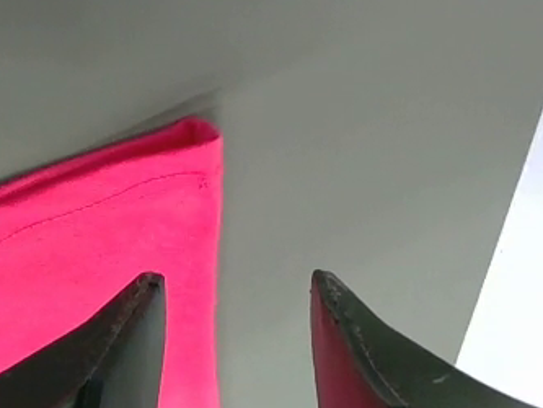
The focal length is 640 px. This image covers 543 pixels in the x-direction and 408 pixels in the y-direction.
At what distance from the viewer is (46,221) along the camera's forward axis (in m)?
0.190

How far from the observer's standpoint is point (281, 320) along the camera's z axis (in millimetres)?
311

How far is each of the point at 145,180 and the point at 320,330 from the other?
0.300 ft

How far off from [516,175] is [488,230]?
0.041 metres

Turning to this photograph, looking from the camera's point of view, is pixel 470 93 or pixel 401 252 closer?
pixel 470 93

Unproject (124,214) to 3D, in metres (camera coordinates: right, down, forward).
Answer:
(-0.048, 0.003, 0.206)

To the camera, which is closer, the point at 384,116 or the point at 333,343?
the point at 333,343

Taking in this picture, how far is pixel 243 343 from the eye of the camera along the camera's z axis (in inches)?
12.04

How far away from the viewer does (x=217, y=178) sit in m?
0.213

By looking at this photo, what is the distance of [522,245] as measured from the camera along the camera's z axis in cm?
37.9

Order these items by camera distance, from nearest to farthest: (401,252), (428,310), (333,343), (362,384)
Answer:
(362,384) < (333,343) < (401,252) < (428,310)

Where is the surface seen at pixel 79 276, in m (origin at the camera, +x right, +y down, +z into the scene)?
(-0.066, 0.025, 0.215)

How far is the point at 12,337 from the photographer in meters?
0.215

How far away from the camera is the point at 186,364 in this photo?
287 millimetres

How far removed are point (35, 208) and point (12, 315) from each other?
47mm

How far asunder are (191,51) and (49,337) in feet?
0.380

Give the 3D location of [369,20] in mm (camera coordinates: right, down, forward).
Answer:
(33, -62, 219)

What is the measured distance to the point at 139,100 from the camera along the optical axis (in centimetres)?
18.5

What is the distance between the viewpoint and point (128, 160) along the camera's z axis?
192 millimetres

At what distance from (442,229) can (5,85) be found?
248mm

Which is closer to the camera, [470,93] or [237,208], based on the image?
[237,208]

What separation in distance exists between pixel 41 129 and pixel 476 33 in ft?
0.566

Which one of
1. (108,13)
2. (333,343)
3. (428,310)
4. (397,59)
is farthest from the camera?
(428,310)
